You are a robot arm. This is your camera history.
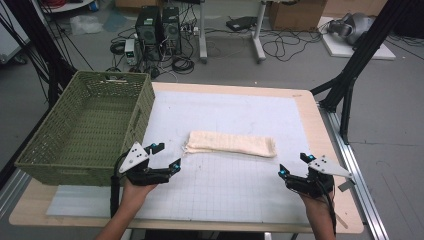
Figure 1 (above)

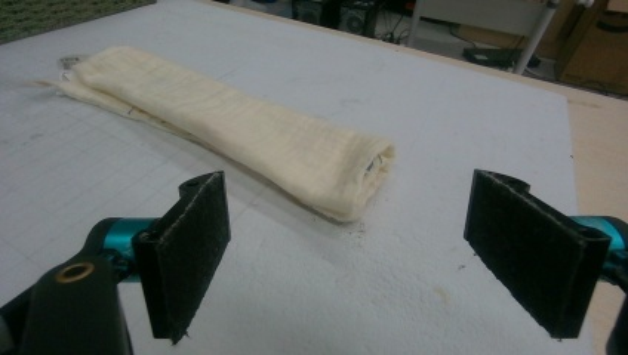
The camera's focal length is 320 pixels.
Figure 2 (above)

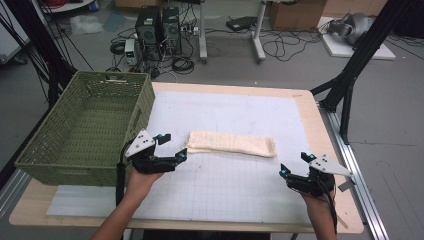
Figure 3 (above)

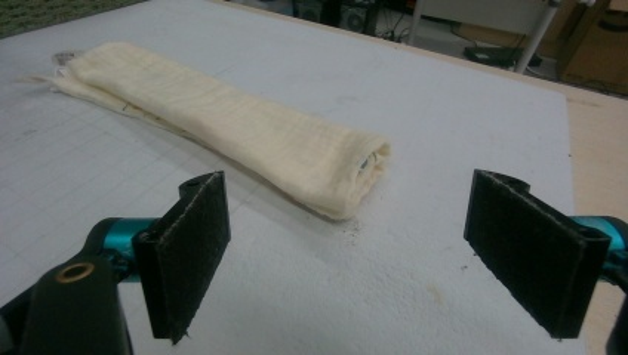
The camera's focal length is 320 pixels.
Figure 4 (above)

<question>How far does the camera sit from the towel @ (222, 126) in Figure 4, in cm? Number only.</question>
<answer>22</answer>
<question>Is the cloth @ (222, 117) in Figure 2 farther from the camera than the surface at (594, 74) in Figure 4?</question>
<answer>nope</answer>
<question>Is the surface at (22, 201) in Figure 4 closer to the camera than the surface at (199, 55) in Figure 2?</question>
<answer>yep</answer>
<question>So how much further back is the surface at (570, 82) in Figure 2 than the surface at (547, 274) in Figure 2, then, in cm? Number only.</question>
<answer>175</answer>
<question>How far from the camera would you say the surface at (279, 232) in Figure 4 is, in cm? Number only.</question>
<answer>19</answer>
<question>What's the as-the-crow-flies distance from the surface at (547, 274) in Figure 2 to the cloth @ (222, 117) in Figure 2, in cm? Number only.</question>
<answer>22</answer>
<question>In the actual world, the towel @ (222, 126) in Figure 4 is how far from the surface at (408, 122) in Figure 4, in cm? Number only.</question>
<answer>16</answer>
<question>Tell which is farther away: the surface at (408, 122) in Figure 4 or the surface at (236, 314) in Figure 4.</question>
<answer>surface at (408, 122) in Figure 4</answer>
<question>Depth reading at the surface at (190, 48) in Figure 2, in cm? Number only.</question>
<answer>39</answer>
